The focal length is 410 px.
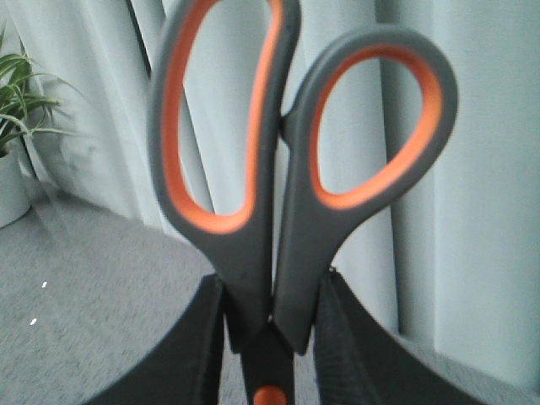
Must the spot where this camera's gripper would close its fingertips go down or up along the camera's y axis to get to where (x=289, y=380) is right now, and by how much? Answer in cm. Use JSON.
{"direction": "down", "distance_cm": 2.5}

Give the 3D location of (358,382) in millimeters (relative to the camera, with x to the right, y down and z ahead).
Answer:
(13, 30, 65)

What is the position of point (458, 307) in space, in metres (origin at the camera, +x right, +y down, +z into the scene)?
(0.183, 0.112, 0.410)

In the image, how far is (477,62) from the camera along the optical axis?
310 mm

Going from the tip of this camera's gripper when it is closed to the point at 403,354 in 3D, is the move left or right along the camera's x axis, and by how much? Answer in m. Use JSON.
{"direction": "right", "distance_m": 0.022}

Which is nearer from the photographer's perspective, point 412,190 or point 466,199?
point 466,199

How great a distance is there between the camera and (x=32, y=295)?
601 millimetres

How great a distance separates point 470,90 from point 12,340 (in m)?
0.58

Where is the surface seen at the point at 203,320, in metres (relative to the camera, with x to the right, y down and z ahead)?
(-0.015, 0.026, 0.087)

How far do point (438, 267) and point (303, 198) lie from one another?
1.139 ft

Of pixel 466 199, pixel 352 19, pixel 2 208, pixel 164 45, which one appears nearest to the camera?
pixel 164 45

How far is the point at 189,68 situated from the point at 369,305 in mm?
349

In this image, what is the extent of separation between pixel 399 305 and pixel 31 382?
0.42 metres

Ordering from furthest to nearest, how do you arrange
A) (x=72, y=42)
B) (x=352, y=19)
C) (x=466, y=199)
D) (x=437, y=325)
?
(x=72, y=42) → (x=437, y=325) → (x=466, y=199) → (x=352, y=19)

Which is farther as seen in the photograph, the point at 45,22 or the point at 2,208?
the point at 2,208

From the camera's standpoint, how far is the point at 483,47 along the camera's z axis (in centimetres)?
30.4

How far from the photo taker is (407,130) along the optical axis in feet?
1.25

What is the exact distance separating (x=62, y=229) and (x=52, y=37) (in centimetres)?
33.4

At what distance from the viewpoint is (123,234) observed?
2.363 ft

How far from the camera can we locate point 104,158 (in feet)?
2.36

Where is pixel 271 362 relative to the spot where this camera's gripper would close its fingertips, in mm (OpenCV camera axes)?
(-1, 18, 5)

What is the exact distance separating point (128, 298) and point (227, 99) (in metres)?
0.30

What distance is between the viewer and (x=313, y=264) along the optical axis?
0.339ft

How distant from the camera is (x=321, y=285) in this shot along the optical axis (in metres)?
0.10

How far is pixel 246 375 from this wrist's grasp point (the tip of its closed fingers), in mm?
25

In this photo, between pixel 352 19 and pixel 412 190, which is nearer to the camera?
pixel 352 19

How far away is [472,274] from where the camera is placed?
385mm
